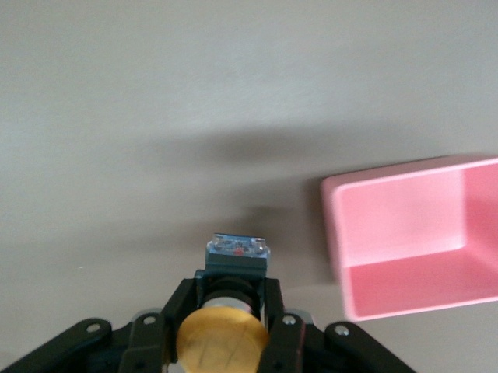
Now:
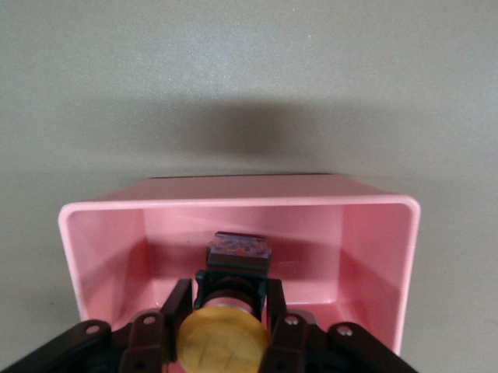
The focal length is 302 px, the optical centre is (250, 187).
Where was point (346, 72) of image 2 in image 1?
[454, 84]
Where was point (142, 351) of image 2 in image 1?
on the gripper
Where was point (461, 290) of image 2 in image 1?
out of view
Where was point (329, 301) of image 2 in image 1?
[458, 246]
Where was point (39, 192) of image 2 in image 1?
[254, 195]
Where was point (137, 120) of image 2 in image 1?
[319, 136]
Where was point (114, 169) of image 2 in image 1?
[305, 171]
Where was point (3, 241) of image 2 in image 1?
hidden
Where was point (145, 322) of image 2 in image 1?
on the gripper
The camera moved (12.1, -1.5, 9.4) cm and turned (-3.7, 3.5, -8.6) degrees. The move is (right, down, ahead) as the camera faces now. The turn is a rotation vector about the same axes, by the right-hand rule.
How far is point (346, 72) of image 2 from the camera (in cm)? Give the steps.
Match in image 1: (454, 84)
Lens distortion: small
With the camera's turn undone = (454, 84) rotated by (3.7, -3.5, 8.6) degrees = (446, 96)
Parallax in x = 446 - 346 = 100 px
Pixels from centre = 446 - 250 = 196 px
Depth = (focal length * move right - pixels from centre * move ahead) / parallax = (302 * 12.1 - 196 * 9.4) / 100 = (3654.2 - 1842.4) / 100 = 1811.8 / 100 = 18.1 cm
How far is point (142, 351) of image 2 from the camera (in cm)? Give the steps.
Match in image 1: it moves with the camera, so can't triangulate
Depth by eye ≈ 9.3 cm
